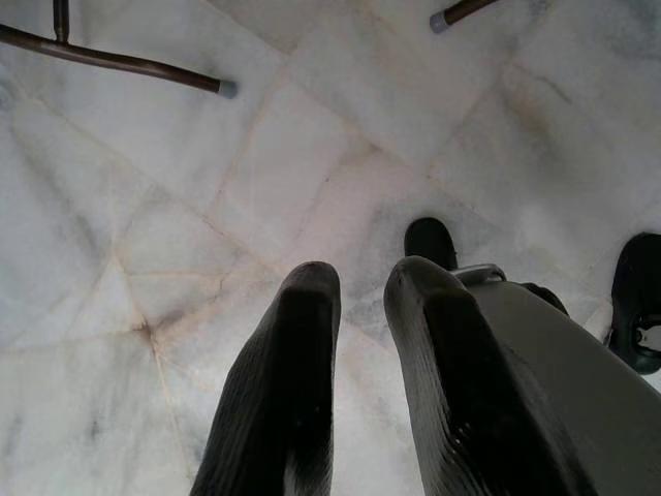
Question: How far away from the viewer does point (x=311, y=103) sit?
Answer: 666 mm

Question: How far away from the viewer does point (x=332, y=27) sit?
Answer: 655 mm

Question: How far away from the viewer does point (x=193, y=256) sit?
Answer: 715 mm

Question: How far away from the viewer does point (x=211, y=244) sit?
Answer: 708 mm

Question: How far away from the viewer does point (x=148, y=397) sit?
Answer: 745 mm

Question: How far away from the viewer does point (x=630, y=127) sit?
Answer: 608 mm

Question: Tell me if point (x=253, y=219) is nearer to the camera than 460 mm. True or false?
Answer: false

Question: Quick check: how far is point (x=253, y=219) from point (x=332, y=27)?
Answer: 326 mm

